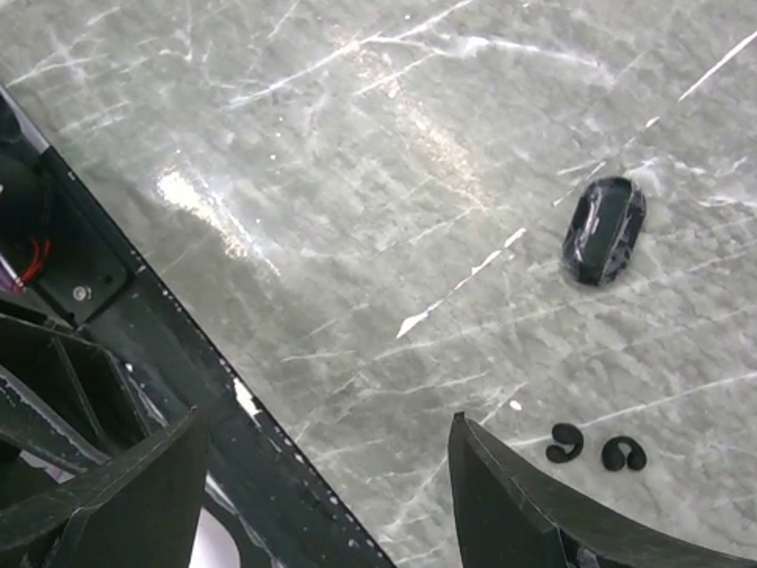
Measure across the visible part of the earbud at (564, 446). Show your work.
Actual span ~ 2.5 cm
Edge pixels: (560, 462), (571, 425)
Span in pixels = sqrt((571 - 560)**2 + (462 - 425)**2) = 39 px
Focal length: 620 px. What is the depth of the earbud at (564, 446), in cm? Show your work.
Depth = focal length * actual span / span in pixels = 620 * 2.5 / 39 = 39.7 cm
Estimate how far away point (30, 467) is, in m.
0.223
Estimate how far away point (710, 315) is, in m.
0.381
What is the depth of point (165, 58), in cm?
43.1
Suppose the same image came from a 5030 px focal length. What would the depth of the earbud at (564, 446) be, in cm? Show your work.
Depth = focal length * actual span / span in pixels = 5030 * 2.5 / 39 = 322.4 cm
